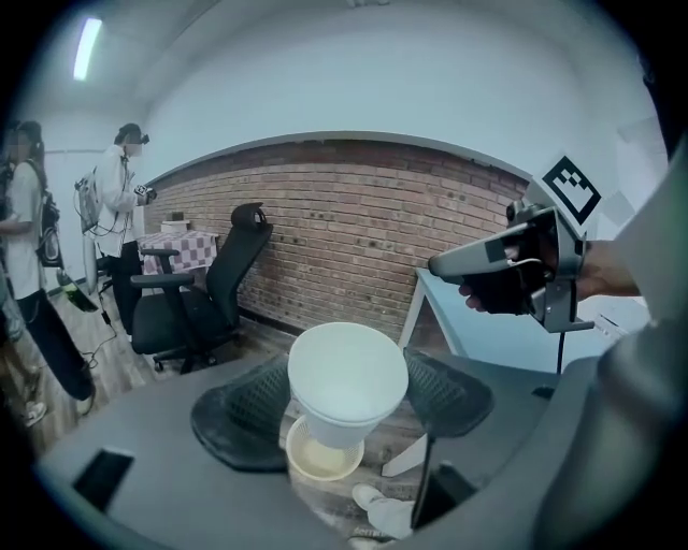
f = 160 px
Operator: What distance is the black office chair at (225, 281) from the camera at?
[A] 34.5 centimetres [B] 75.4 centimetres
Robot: B
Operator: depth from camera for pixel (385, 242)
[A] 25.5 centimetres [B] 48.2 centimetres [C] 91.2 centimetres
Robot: C
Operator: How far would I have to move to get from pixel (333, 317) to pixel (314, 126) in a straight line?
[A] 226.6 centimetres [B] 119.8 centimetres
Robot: B
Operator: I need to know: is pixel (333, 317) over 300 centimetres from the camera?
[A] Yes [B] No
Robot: B
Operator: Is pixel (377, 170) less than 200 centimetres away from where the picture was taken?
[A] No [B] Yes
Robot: B
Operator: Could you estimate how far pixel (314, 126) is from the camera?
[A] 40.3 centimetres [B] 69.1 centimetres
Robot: B
